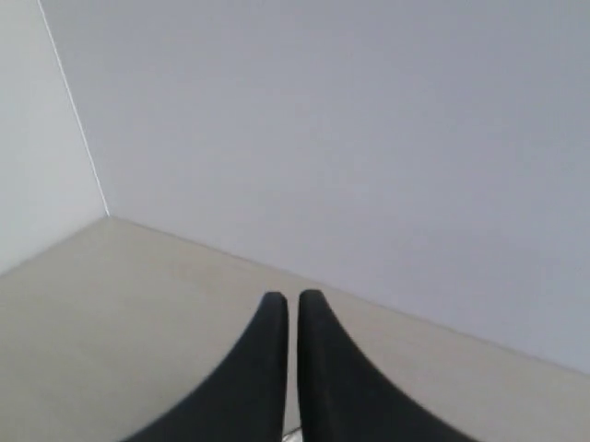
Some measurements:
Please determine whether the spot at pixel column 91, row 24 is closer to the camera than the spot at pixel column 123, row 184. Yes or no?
yes
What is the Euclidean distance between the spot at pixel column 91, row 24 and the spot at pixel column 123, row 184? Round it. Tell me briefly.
Estimated: 13 inches.
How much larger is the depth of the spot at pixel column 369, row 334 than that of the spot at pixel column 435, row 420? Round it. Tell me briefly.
It's 26 inches deeper.
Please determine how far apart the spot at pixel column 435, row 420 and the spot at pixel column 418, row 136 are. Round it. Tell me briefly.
I get 21 inches.
